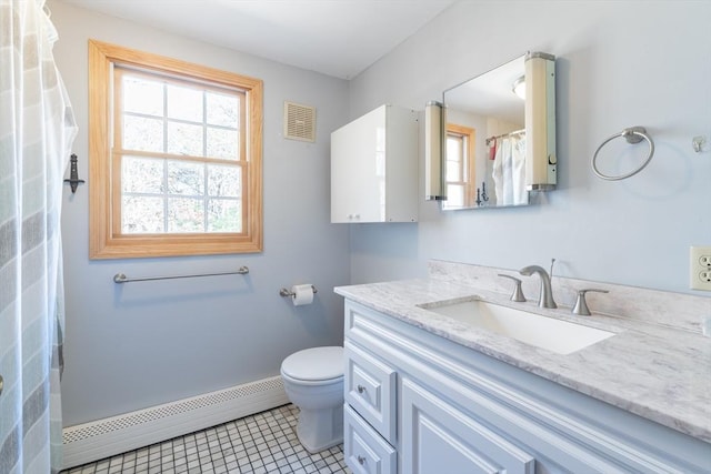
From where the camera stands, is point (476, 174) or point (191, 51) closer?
point (476, 174)

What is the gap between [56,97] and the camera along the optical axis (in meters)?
1.18

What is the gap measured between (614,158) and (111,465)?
2578mm

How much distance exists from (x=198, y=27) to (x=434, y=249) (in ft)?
5.93

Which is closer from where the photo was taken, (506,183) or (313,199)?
(506,183)

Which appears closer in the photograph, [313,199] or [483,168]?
[483,168]

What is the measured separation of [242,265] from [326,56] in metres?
1.47

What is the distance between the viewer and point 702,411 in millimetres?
503

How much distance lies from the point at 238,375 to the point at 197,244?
874 mm

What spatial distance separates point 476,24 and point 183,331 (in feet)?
7.37

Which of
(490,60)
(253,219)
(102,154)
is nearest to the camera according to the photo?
(490,60)

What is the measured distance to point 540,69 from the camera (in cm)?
117

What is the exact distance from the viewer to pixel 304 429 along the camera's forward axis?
1794mm

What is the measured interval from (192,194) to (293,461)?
1602 mm

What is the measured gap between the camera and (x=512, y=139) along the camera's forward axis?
1321 millimetres

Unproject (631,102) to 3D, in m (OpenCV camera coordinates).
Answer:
(0.86, -0.42, 1.01)

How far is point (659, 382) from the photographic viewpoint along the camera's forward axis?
1.97 ft

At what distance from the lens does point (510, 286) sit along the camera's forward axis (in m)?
1.37

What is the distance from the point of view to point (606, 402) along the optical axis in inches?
22.5

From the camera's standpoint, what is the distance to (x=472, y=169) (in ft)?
4.97

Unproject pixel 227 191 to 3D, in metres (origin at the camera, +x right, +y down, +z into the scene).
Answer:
(-0.83, -0.30, 2.11)

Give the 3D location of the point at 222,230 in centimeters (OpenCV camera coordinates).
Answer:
(-85, -4, 209)

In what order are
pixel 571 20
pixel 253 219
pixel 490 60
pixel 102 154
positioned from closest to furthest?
pixel 571 20 < pixel 490 60 < pixel 102 154 < pixel 253 219
